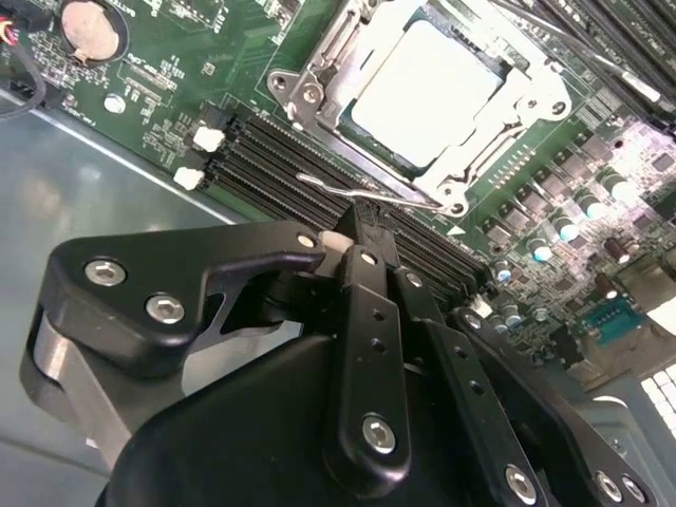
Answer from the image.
1. How far do you reckon the green circuit board at <160, 100> is from the cover at <514, 115>?
A: 7.7 centimetres
B: 26.1 centimetres
C: 4.2 centimetres
D: 14.2 centimetres
D: 14.2 centimetres
2. depth from camera for the point at <437, 82>
A: 15.1 centimetres
B: 7.1 centimetres
A: 15.1 centimetres
3. From where this photo was taken, how far away is the point at <549, 313>?
A: 22.5 centimetres
B: 10.4 centimetres
A: 22.5 centimetres
4. How far off is the point at <538, 128> from whoever took this picture?
A: 16.7 centimetres
B: 28.7 centimetres
C: 5.7 centimetres
D: 9.7 centimetres
A: 16.7 centimetres
5. Where along the depth axis is the cover at <514, 115>, counting from the camera?
A: 16.3 centimetres
B: 10.5 centimetres
A: 16.3 centimetres
